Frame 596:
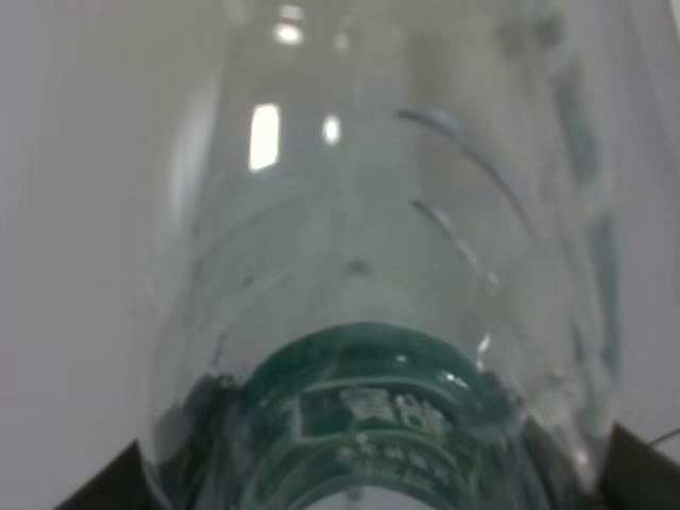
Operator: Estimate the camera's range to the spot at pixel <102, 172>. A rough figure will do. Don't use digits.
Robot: Nine inches.
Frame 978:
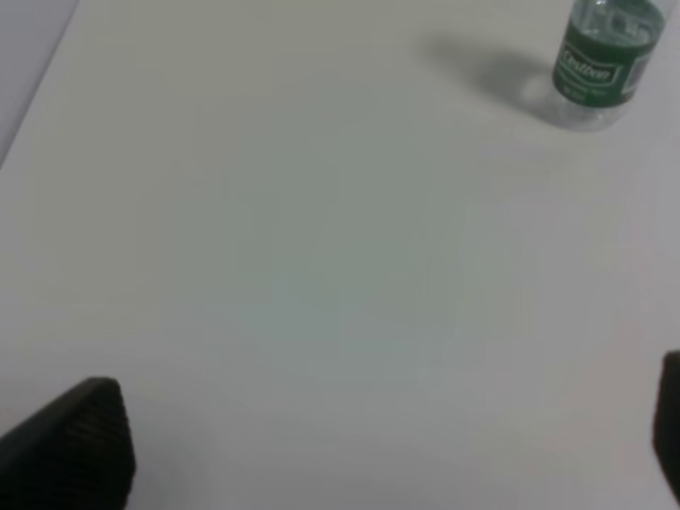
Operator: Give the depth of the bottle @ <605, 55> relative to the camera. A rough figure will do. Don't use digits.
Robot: Fourteen inches.
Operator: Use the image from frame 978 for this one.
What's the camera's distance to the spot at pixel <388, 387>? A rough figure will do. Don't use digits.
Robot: Twelve inches.
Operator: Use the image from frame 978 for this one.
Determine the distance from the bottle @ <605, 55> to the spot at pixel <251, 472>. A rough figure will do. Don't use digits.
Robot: Eleven inches.
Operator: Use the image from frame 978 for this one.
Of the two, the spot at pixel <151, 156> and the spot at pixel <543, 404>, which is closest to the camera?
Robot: The spot at pixel <543, 404>.
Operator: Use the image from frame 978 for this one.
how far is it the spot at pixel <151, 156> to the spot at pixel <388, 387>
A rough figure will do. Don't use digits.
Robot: Eight inches.
